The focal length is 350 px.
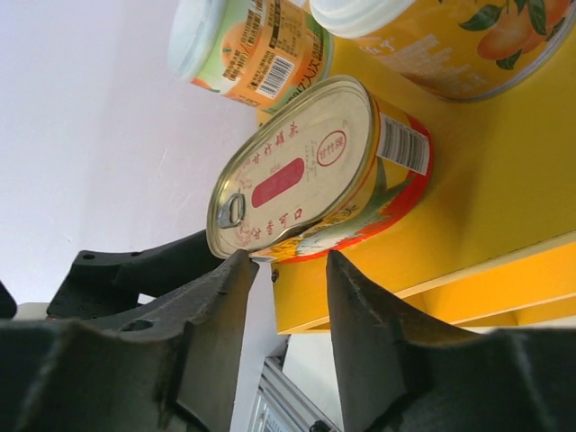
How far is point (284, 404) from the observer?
2.450ft

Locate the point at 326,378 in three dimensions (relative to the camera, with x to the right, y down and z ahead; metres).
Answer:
(0.068, 0.310, 0.667)

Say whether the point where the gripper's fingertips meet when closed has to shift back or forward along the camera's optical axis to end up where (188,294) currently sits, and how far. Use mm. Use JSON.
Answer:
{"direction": "back", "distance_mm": 55}

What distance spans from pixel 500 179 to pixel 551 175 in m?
0.02

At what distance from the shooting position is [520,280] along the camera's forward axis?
0.859 feet

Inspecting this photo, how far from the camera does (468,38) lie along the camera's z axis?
111 millimetres

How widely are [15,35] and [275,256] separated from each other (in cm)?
56.4

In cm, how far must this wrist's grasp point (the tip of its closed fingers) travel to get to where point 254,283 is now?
65.1

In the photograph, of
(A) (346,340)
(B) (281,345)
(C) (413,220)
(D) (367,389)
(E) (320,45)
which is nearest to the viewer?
(D) (367,389)

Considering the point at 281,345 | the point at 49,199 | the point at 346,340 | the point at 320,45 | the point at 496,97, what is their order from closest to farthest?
the point at 346,340 → the point at 496,97 → the point at 320,45 → the point at 49,199 → the point at 281,345

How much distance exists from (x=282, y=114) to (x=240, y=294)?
0.11 m

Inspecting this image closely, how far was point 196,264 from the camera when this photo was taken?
0.26 meters

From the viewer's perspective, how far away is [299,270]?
22.3 centimetres

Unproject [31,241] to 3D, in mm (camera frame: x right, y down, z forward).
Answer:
(-412, 41, 553)

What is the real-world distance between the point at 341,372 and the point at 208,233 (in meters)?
0.15

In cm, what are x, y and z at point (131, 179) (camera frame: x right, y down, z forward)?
(-27.9, -6.4, 61.5)

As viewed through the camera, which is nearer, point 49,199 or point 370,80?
point 370,80

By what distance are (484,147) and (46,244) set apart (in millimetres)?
641

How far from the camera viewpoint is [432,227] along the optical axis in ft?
0.50

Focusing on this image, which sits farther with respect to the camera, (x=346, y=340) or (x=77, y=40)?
(x=77, y=40)

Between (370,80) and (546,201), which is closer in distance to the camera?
(546,201)

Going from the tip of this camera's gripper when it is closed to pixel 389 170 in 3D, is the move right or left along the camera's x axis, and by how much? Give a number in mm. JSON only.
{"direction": "right", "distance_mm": 40}

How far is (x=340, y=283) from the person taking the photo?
10.7 cm

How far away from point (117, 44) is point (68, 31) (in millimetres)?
66

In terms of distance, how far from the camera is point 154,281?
0.850 feet

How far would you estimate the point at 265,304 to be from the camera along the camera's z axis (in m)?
0.81

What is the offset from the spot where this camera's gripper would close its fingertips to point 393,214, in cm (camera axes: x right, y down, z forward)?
(4.8, -1.7, 1.0)
